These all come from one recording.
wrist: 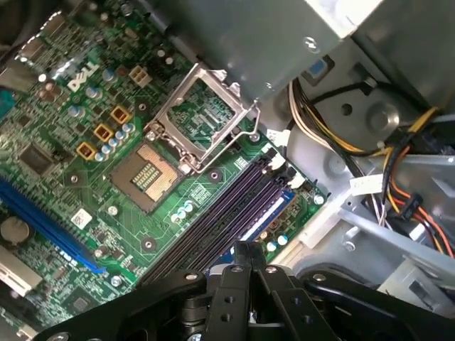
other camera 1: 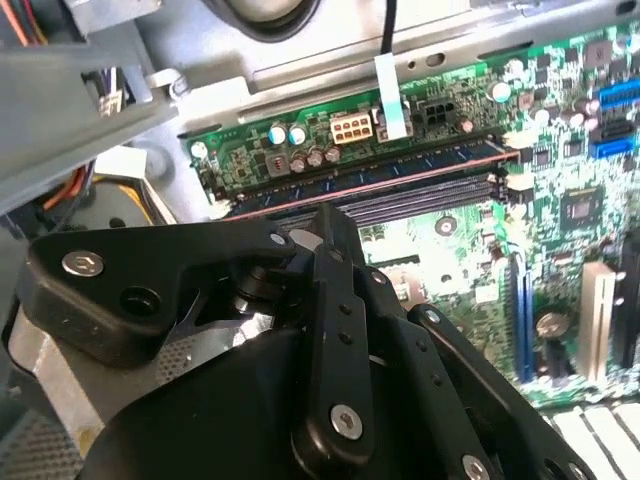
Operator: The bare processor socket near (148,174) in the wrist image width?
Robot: The true width of the bare processor socket near (148,174) in the wrist image is 4.1 centimeters.
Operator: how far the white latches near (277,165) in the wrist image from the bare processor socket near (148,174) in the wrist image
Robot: Measured in 3D, the distance from the white latches near (277,165) in the wrist image to the bare processor socket near (148,174) in the wrist image is 9.7 centimeters.
